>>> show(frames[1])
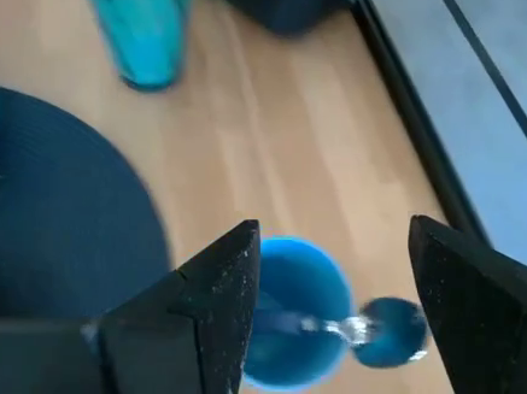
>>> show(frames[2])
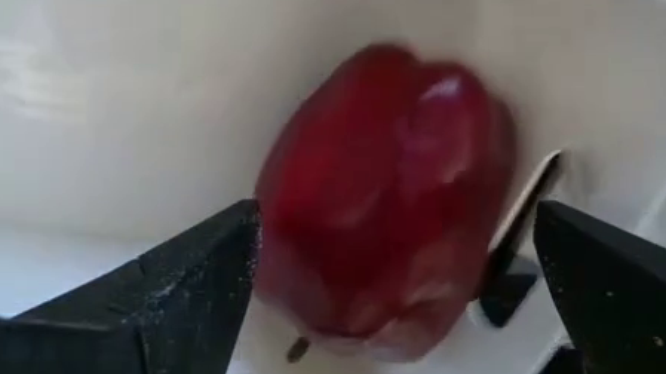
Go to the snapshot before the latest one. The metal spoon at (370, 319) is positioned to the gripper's right.
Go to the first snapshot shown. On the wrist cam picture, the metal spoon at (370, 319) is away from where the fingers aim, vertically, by 0.08 m down.
